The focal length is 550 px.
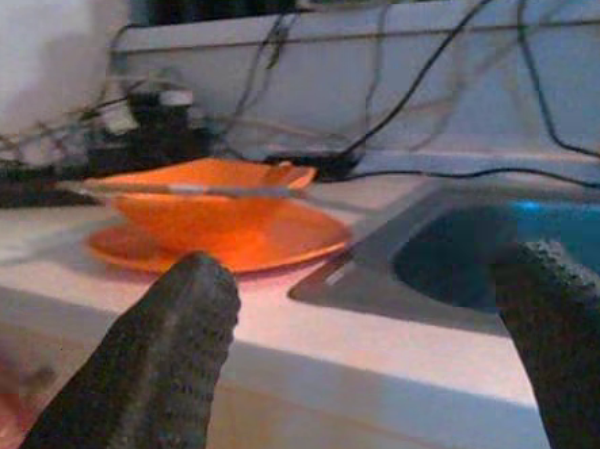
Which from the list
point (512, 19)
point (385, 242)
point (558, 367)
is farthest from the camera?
point (512, 19)

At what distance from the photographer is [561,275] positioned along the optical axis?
0.272 ft

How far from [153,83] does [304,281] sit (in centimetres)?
66.1

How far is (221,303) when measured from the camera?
9.9cm

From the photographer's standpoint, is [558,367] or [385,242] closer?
[558,367]

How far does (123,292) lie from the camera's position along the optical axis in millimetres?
411

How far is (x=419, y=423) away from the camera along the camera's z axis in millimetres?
275

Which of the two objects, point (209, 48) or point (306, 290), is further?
point (209, 48)

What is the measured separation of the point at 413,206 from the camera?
24.30 inches

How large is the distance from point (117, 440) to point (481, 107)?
72.6 cm

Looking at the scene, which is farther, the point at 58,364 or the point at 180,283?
the point at 58,364

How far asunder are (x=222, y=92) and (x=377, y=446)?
725mm

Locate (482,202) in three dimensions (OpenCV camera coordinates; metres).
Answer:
(0.215, -0.026, 0.632)

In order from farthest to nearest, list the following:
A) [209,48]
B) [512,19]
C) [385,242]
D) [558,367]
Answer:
[209,48]
[512,19]
[385,242]
[558,367]

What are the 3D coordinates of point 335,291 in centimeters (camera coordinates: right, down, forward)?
(2.6, 4.9, 39.1)

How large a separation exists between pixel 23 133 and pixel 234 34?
364 mm

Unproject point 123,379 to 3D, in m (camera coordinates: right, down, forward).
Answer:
(-0.022, 0.019, 0.068)

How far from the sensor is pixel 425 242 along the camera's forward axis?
0.556m

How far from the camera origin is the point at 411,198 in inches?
25.81

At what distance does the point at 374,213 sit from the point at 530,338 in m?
0.517

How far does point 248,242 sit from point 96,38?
0.677m

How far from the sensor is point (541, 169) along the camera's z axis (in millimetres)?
692

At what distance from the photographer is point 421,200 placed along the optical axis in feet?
2.101
